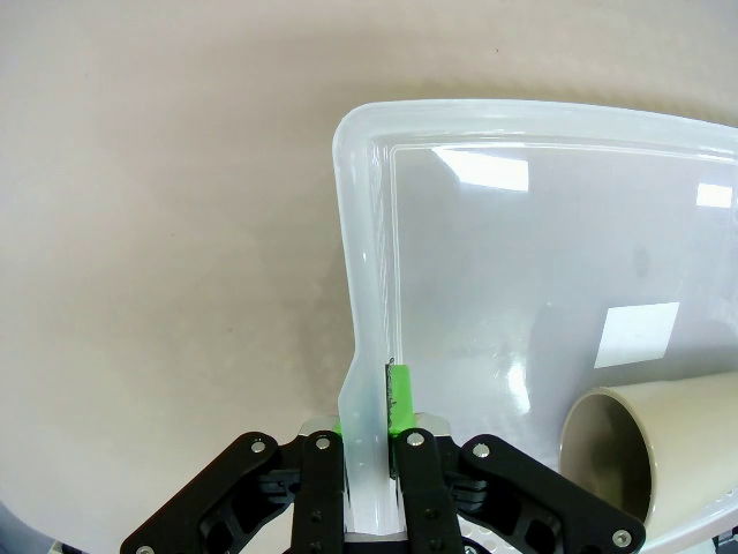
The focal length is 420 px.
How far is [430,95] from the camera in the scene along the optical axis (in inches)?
5.94

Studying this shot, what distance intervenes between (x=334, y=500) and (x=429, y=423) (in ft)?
0.136

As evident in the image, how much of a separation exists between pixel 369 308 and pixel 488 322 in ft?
0.227

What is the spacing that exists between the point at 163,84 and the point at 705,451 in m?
0.277

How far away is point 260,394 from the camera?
208mm

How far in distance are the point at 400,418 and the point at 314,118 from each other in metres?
0.115

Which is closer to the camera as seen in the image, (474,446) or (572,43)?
(474,446)

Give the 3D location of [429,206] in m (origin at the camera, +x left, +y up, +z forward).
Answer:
(-0.024, 0.031, 0.164)

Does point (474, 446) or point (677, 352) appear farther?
point (677, 352)

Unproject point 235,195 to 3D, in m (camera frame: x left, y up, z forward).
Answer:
(0.056, 0.037, 0.168)

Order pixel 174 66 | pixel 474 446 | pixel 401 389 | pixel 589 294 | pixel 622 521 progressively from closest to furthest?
1. pixel 622 521
2. pixel 474 446
3. pixel 401 389
4. pixel 174 66
5. pixel 589 294

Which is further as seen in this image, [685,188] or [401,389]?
[685,188]

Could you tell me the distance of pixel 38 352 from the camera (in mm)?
207

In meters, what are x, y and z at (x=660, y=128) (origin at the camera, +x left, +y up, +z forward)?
(-0.121, 0.064, 0.135)

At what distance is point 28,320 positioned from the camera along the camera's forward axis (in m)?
0.198

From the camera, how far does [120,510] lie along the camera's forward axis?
268 millimetres

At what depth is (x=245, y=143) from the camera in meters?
0.160

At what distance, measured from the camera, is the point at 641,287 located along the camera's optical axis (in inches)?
6.80

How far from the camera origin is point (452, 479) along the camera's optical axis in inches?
3.84

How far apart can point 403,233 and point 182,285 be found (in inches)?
4.15

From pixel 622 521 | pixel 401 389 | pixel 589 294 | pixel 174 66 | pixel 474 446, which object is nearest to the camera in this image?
pixel 622 521

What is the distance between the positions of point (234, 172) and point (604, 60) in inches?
6.52

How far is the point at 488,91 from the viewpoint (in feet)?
0.489
